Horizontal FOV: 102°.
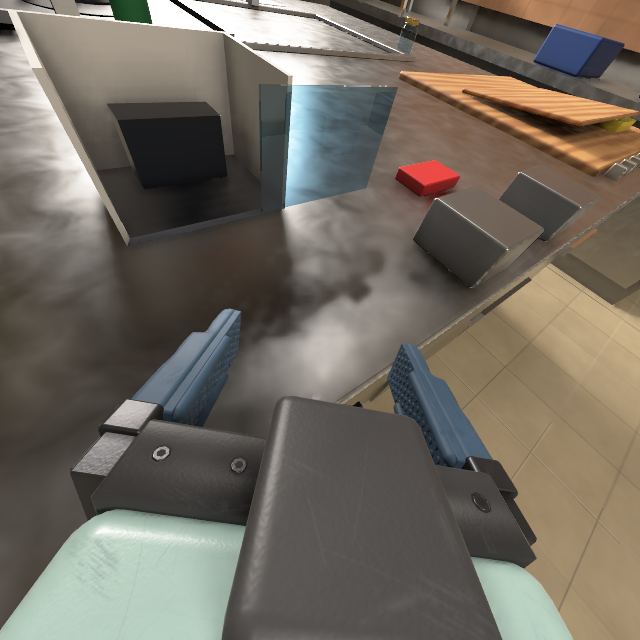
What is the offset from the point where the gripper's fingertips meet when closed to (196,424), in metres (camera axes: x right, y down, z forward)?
(-0.049, 0.026, -0.053)

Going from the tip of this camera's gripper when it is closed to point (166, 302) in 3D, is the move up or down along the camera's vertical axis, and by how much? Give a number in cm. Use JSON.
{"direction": "up", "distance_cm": 3.1}

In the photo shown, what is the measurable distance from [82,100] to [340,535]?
0.413m

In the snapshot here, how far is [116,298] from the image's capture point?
0.723 ft

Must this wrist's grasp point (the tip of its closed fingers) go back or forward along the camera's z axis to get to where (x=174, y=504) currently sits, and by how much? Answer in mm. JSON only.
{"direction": "back", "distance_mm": 106}

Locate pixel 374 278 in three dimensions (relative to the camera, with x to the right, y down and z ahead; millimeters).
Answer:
(61, -46, 288)

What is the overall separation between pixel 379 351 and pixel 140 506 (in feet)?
0.668

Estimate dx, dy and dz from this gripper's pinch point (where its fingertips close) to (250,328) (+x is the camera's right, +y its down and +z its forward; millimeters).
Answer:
(-60, -9, 68)

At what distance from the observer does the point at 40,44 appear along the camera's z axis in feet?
0.734

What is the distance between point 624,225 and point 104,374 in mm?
2705

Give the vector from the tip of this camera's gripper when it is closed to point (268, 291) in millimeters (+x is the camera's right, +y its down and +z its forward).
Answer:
(-49, -44, 95)

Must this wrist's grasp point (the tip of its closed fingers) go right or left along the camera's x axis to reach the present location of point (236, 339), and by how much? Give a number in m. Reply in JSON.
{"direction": "left", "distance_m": 0.046}

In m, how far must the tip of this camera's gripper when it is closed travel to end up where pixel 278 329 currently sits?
0.081

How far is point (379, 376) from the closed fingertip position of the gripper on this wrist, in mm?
88

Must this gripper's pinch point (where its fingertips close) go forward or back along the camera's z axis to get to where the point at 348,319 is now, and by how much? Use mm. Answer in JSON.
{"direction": "forward", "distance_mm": 91}

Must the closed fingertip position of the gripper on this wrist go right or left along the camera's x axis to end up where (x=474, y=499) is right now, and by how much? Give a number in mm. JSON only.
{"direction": "right", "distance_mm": 40}

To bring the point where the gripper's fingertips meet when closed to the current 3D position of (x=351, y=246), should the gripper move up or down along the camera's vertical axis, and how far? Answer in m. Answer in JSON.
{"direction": "up", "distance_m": 0.105}

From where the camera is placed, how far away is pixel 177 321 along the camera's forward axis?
0.713ft

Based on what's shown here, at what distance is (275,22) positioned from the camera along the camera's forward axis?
1125 millimetres

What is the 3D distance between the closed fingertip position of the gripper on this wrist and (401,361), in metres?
0.049
